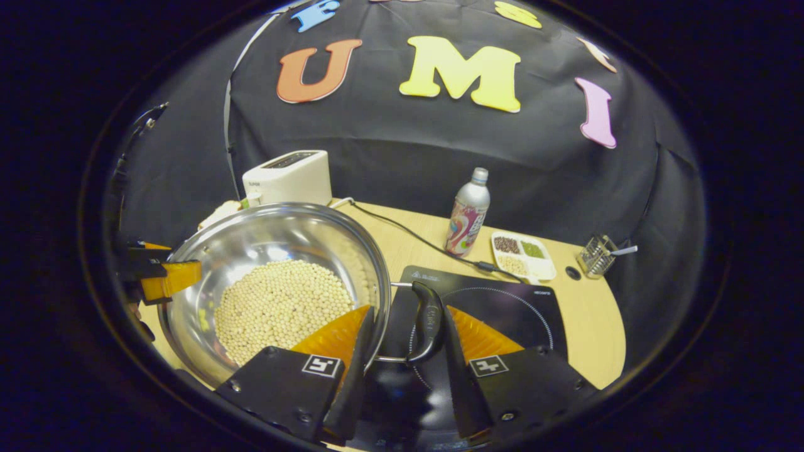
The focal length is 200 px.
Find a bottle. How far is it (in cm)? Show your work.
Position in the image: (468, 213)
Endpoints: (453, 206), (485, 217)
Size in pixels = √((485 − 453)² + (217 − 206)²) = 34 px
Real size ≈ 6.4 cm
Depth = focal length × real size ÷ size in pixels = 200 × 6.4 ÷ 34 = 37.6 cm
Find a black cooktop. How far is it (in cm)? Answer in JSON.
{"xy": [502, 307], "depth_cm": 25.1}
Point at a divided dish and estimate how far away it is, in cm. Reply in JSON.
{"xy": [522, 254], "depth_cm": 40.9}
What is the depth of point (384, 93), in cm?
45.4
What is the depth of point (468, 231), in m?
0.380
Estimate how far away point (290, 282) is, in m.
0.204
